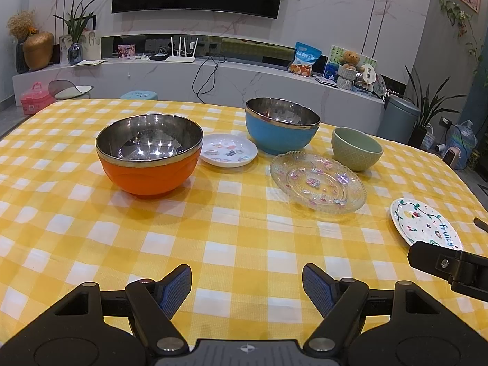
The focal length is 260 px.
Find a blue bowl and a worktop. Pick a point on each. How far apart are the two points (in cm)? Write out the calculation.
Blue bowl: at (282, 125), depth ≈ 35.6 cm
Worktop: at (245, 226), depth ≈ 28.4 cm
Offset in the image plane ≈ 14.6 cm
Depth offset = 35.6 - 28.4 = 7.2 cm
Total distance = √(offset in the image plane² + depth offset²) = √(14.6² + 7.2²) = 16.3 cm
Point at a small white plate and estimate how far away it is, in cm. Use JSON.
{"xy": [228, 149], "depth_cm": 40.6}
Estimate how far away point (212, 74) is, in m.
1.483
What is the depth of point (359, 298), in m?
0.082
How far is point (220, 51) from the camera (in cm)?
159.4
